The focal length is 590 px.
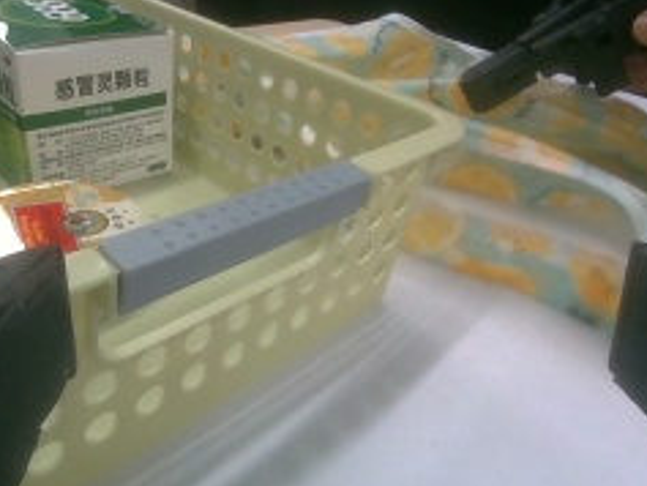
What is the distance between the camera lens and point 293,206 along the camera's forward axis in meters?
0.143

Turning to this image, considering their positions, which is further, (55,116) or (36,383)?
(55,116)

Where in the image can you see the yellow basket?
(320, 170)

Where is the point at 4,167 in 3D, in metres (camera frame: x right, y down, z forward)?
(-0.158, -0.037, 0.281)

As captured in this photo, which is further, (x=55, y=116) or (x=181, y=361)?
(x=55, y=116)

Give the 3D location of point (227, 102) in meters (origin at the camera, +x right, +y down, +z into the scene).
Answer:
(-0.047, -0.069, 0.287)

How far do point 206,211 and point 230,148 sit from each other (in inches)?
6.66

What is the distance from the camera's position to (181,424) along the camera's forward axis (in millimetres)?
181

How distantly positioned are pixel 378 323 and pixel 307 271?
0.214 feet

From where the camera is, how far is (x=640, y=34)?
0.310 m

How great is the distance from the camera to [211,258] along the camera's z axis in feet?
0.421

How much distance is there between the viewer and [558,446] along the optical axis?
20.5 centimetres

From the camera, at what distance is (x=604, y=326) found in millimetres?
263

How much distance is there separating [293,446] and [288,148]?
13.5 centimetres

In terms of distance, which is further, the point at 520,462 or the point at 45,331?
the point at 520,462

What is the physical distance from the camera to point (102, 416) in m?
0.149

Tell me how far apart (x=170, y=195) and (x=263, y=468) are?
0.163 metres

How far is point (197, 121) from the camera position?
0.307 m
